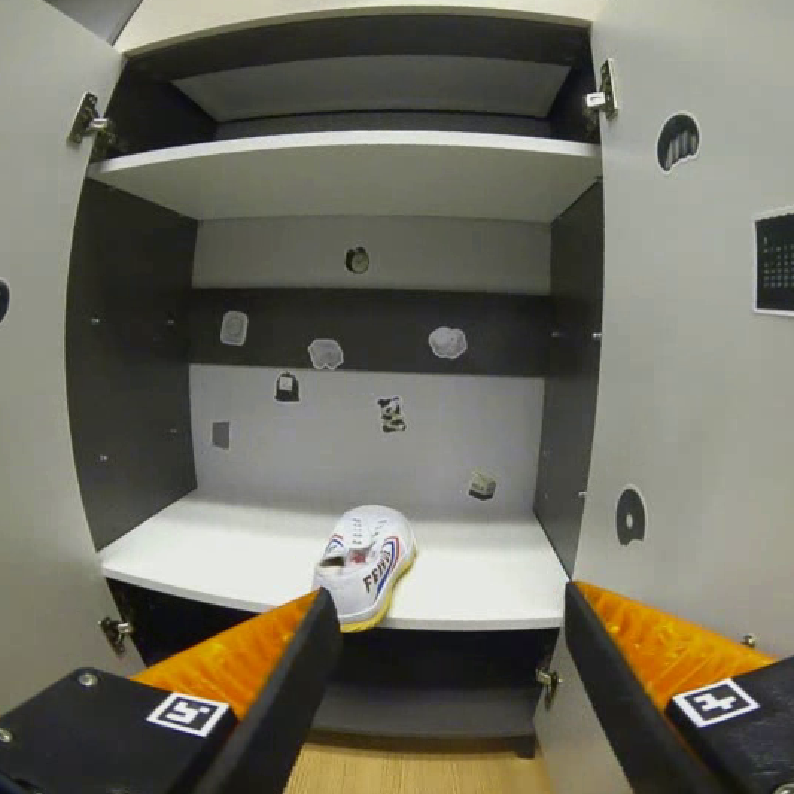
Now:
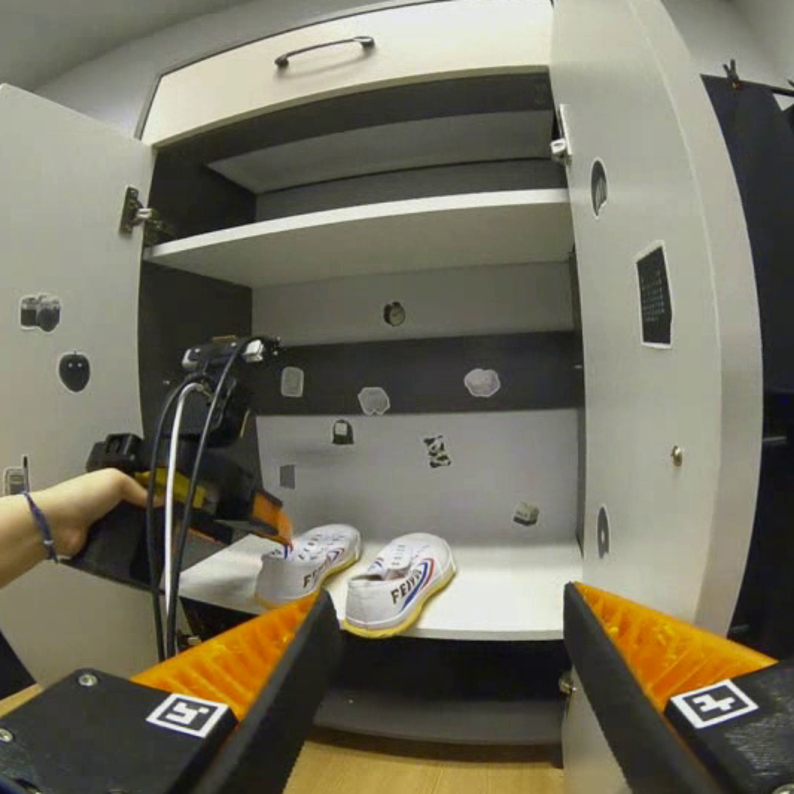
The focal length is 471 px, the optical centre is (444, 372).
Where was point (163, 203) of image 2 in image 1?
[120, 115]
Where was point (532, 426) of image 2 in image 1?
[495, 393]
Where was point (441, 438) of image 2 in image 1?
[397, 400]
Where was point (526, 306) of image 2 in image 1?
[502, 265]
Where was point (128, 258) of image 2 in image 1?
[72, 172]
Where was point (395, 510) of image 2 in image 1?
[340, 477]
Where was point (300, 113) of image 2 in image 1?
[300, 32]
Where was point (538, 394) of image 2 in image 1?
[505, 359]
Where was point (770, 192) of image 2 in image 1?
hidden
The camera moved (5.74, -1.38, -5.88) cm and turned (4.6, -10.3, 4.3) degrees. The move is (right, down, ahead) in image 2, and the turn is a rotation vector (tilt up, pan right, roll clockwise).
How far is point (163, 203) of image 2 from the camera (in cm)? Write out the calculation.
Match in image 1: (120, 115)
Lens distortion: too large to triangulate
Depth ≈ 47.6 cm
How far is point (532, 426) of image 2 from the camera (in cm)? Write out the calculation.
Match in image 1: (495, 393)
Lens distortion: too large to triangulate
Depth ≈ 65.0 cm
